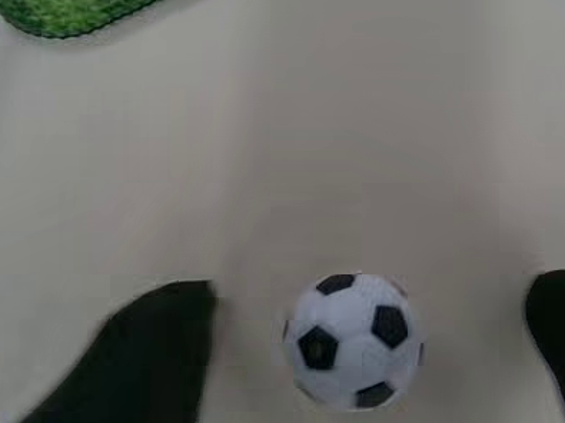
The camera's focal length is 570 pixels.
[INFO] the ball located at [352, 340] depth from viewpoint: 9 centimeters
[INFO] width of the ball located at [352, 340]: 2 centimeters
